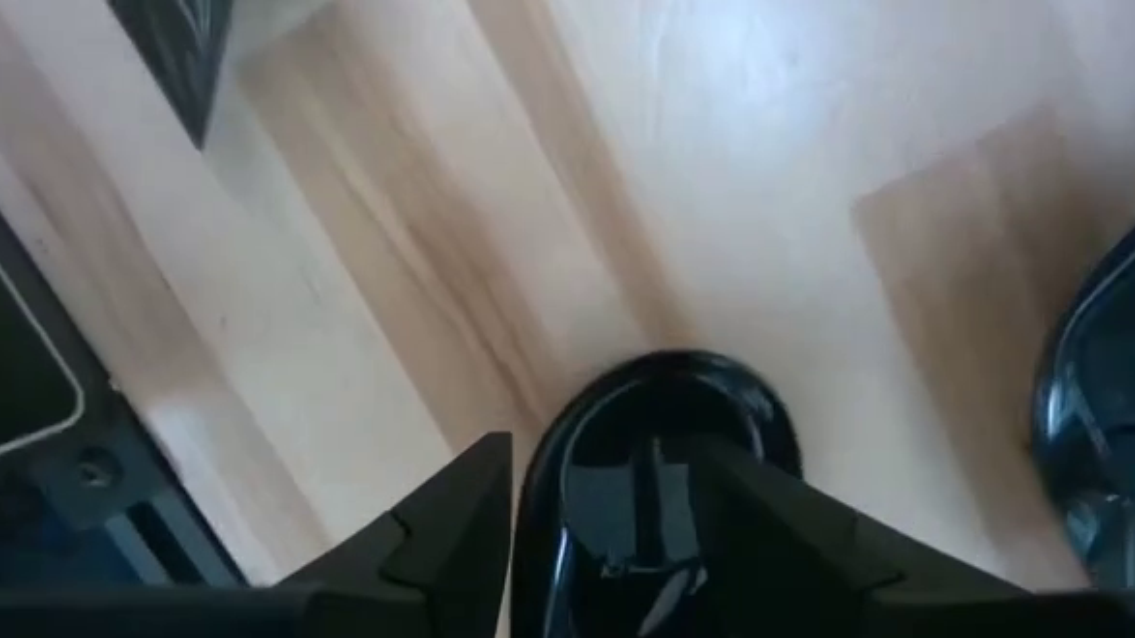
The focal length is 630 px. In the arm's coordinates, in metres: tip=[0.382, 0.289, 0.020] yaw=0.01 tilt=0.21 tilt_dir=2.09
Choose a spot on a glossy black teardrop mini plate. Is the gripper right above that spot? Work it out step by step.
Glossy black teardrop mini plate: at (648, 482)
Where the gripper would land: (605, 444)
Error right in the picture ~ 0.008 m
Error up in the picture ~ -0.007 m
Picture right, in the arm's axes = (cos(yaw), sin(yaw)) = (cos(0.01), sin(0.01)) = (1.000, 0.010)
Picture up, in the arm's axes = (-sin(yaw), cos(yaw)) = (-0.010, 1.000)
Move = error right * picture right + error up * picture up = 0.008 * (1.000, 0.010) + (-0.007) * (-0.010, 1.000) = (0.008, -0.007) m
Goal = tip + move = (0.382, 0.289) + (0.008, -0.007) = (0.390, 0.282) m
Distance to move = sqrt(0.008**2 + (-0.007)**2) = 0.011 m
Lined up (within 0.02 m)? 0.011 < 0.02, so yes
